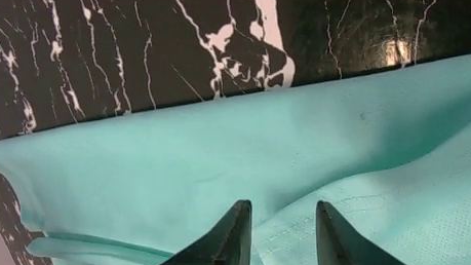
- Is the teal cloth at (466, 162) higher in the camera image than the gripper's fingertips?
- yes
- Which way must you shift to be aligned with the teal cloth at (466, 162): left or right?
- right
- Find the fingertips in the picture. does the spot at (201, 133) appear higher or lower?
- higher
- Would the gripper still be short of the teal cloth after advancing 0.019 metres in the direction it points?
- no
